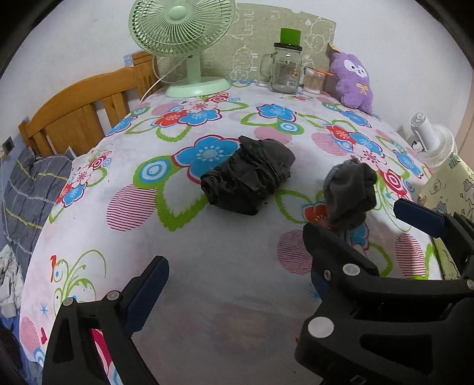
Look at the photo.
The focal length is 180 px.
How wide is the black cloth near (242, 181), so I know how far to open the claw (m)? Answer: 0.045
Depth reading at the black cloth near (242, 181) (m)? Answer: 0.135
